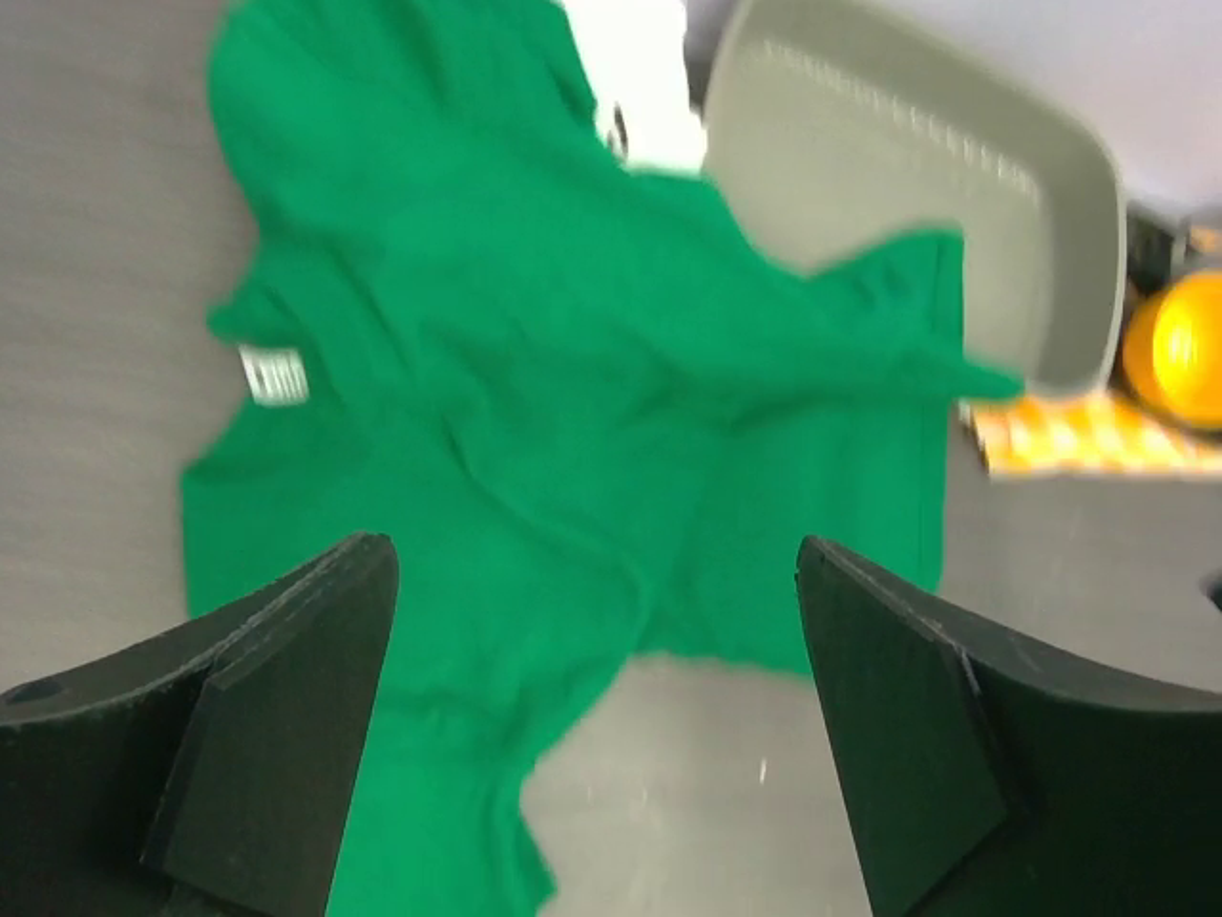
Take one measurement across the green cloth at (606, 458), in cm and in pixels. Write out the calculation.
True span ≈ 48.6 cm
Opposite edges: (201, 458), (944, 458)
Span in pixels = 944 - 201 = 743 px
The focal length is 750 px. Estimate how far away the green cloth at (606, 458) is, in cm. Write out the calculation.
Distance from the camera = focal length · true span / span in pixels = 750 · 48.6 / 743 = 49.1 cm
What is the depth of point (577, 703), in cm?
42.5
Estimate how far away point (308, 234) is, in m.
0.35
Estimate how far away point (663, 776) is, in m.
0.44
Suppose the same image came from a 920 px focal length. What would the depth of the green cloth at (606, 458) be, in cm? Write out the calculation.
Distance from the camera = focal length · true span / span in pixels = 920 · 48.6 / 743 = 60.2 cm
